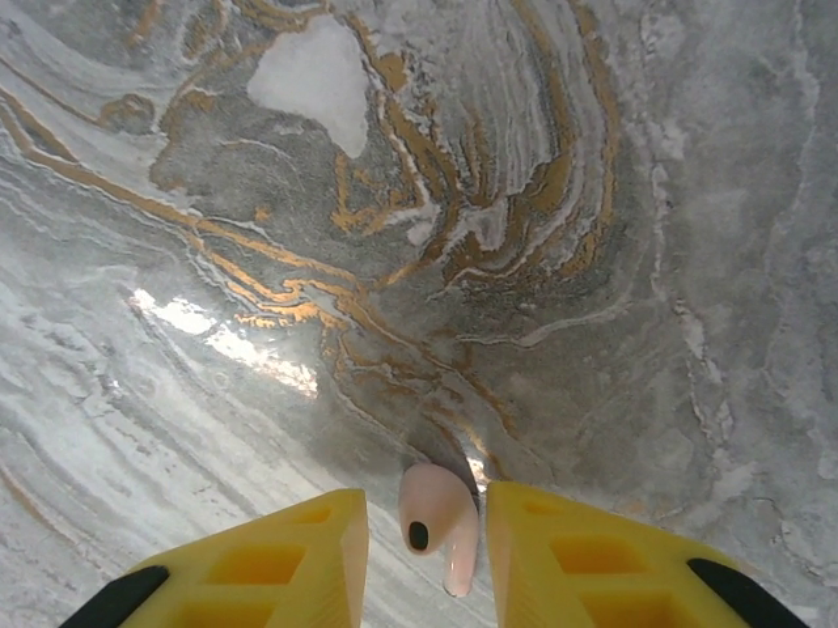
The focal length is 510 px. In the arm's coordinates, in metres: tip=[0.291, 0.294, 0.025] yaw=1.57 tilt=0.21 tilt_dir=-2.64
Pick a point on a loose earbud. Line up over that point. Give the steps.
Loose earbud: pixel (435, 514)
Spot straight below the gripper: (426, 508)
Error right in the image: about 0.002 m
Error up in the image: about 0.000 m
Image right, in the arm's axes = (cos(yaw), sin(yaw)) = (cos(1.57), sin(1.57)) = (0.001, 1.000)
Image up, in the arm's axes = (-sin(yaw), cos(yaw)) = (-1.000, 0.001)
Move = error right * image right + error up * image up = 0.002 * (0.001, 1.000) + 0.000 * (-1.000, 0.001) = (0.000, 0.002) m
Goal = tip + move = (0.291, 0.294) + (0.000, 0.002) = (0.291, 0.296) m
Distance to move = sqrt(0.000^2 + 0.002^2) = 0.002 m
Lined up to begin with (within 0.02 m)? 0.002 < 0.02, so yes
